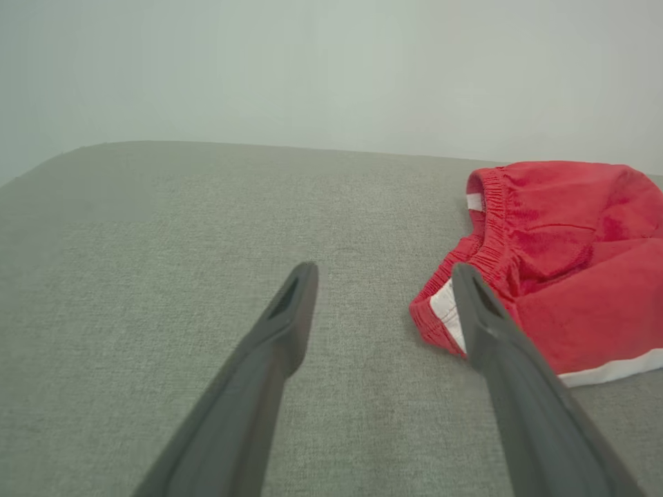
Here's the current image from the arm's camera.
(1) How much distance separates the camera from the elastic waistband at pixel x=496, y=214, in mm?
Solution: The photo places the elastic waistband at pixel x=496, y=214 at a depth of 242 millimeters.
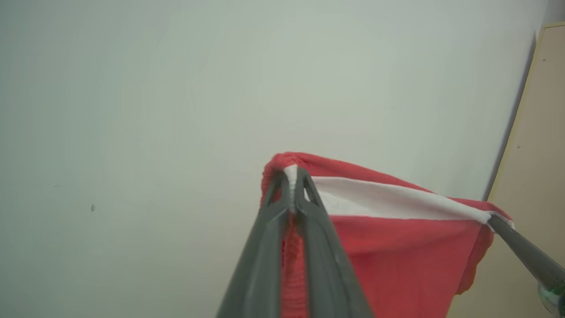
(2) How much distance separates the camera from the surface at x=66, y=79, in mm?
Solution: The photo places the surface at x=66, y=79 at a depth of 214 millimeters.
